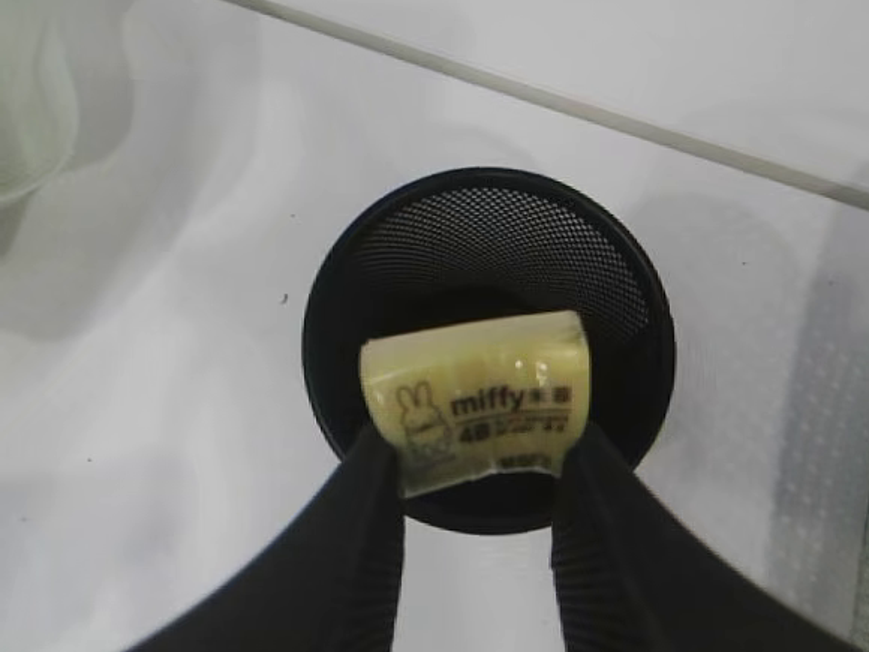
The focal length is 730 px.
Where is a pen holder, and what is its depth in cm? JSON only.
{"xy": [489, 267], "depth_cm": 23.8}
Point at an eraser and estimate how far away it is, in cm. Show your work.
Position in the image: (475, 393)
Edges: (371, 420), (589, 388)
Apparent span = √((589 − 371)² + (420 − 388)²) = 220 px
Real span ≈ 3.2 cm
Depth = focal length × real span ÷ apparent span = 730 × 3.2 ÷ 220 = 10.6 cm
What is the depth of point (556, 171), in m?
0.288
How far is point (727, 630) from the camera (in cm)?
6.5
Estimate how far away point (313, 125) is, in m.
0.290
